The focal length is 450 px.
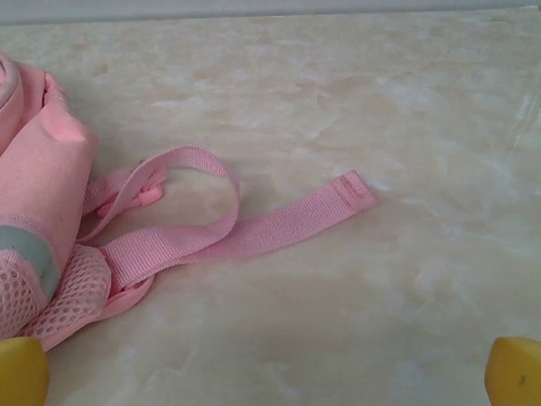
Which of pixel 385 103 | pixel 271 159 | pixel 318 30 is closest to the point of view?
pixel 271 159

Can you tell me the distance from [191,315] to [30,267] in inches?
2.77

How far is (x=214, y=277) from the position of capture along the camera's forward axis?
0.208 m

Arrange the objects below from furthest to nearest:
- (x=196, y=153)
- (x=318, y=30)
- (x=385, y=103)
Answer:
(x=318, y=30) → (x=385, y=103) → (x=196, y=153)

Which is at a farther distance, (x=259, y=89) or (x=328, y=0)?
(x=328, y=0)

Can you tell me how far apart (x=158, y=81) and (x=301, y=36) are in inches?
4.91

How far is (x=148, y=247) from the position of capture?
19.9cm

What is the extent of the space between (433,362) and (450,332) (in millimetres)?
16

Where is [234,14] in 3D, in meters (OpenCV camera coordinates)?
(-0.035, -0.181, 0.421)

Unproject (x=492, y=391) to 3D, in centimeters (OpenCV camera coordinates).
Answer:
(4.6, 3.9, 9.4)

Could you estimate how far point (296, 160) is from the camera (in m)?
0.262

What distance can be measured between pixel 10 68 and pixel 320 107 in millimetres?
181

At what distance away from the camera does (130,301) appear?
0.638ft

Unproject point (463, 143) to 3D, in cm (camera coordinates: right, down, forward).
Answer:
(11.7, -3.6, 27.0)

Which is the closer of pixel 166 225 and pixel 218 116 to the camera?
pixel 166 225

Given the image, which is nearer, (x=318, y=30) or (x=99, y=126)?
(x=99, y=126)

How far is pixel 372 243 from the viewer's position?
220 mm

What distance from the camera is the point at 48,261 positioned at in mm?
160

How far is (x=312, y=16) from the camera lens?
1.282ft

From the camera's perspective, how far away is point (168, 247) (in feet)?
0.654

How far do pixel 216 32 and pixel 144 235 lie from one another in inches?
9.25

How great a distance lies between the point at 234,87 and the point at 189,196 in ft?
0.354

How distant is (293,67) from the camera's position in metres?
0.332
